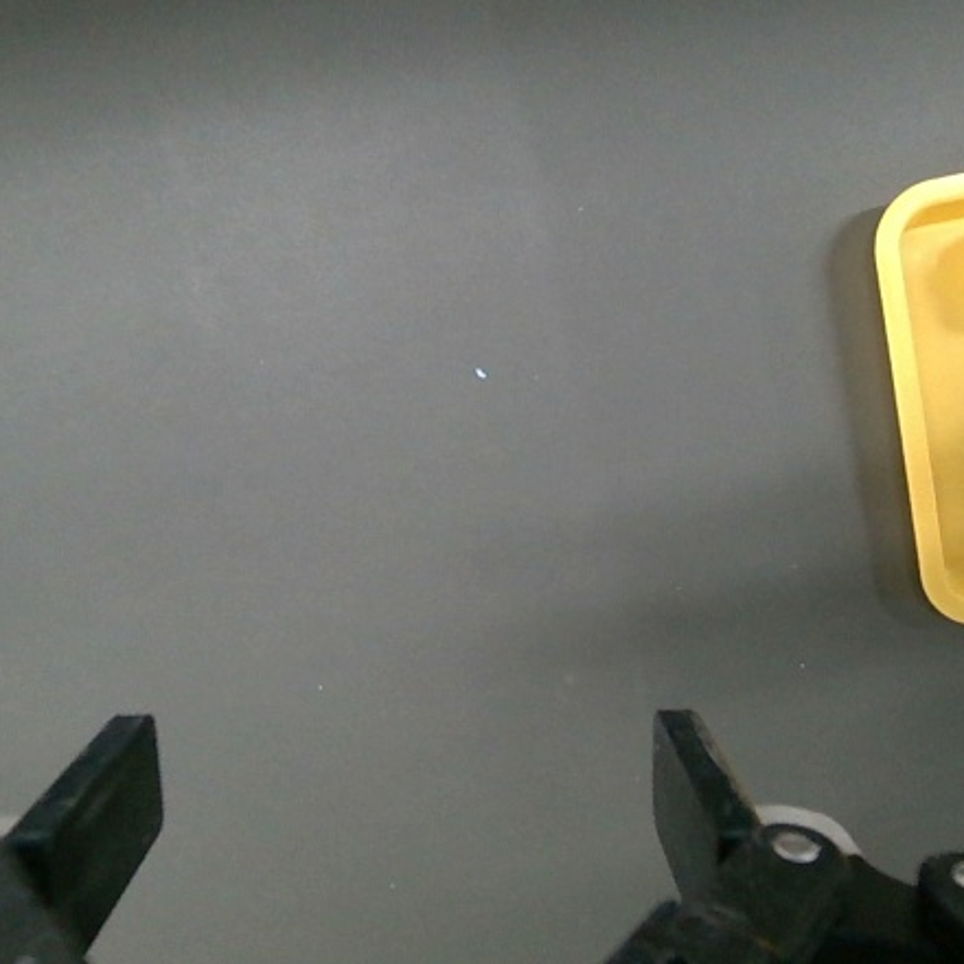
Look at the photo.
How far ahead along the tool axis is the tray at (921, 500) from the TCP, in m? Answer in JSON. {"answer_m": 0.333}
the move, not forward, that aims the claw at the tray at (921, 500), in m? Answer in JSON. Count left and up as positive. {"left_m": -0.279, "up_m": 0.002}
